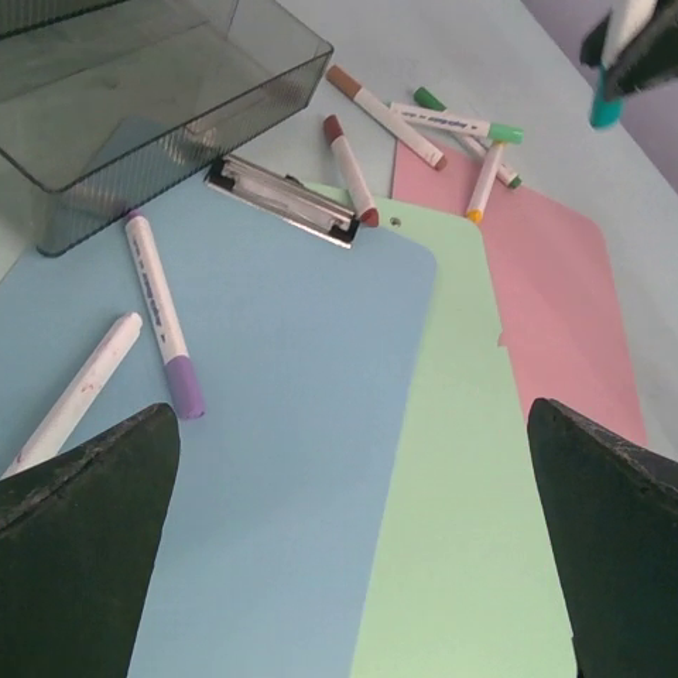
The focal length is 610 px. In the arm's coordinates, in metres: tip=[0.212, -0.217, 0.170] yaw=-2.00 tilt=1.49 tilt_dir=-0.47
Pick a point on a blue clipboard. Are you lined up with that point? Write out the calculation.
Blue clipboard: pixel (280, 355)
Going straight down, the gripper lands at: (198, 561)
Gap right in the picture: about 0.028 m
Gap up in the picture: about 0.113 m
Picture right, in the arm's axes = (cos(yaw), sin(yaw)) = (cos(-2.00), sin(-2.00)) = (-0.416, -0.909)
Picture up, in the arm's axes = (-sin(yaw), cos(yaw)) = (0.909, -0.416)
Move = gap right * picture right + gap up * picture up = 0.028 * (-0.416, -0.909) + 0.113 * (0.909, -0.416) = (0.091, -0.072) m
Target = tip + move = (0.212, -0.217) + (0.091, -0.072) = (0.303, -0.289) m
Distance to move = sqrt(0.091^2 + (-0.072)^2) = 0.116 m
Lined up (within 0.02 m)? 0.116 >= 0.02, so no
